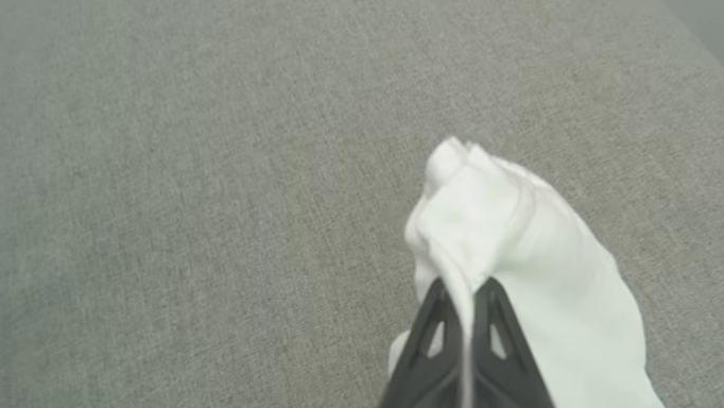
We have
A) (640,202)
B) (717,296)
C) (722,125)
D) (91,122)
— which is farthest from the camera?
(91,122)

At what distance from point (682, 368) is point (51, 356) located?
26.3cm

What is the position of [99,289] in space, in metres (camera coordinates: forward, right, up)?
(0.247, -0.115, -0.038)

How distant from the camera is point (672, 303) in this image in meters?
0.205

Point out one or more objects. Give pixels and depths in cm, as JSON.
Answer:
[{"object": "white cloth", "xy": [561, 298], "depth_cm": 11.0}]

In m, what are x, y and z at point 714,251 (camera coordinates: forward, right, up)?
(0.216, 0.162, -0.021)

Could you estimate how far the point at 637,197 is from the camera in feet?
0.773

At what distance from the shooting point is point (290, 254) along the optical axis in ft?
0.785

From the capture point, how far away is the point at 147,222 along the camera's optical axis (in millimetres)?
261

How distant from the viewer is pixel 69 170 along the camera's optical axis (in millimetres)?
287

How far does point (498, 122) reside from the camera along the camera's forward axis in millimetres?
266

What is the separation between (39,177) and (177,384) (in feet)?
0.464

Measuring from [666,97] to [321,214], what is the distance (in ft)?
0.659

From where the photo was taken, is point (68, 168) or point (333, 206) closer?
point (333, 206)

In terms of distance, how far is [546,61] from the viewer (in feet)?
0.951

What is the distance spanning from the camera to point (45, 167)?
0.958 feet

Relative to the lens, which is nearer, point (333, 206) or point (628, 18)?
point (333, 206)

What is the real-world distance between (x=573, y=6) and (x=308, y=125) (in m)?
0.184
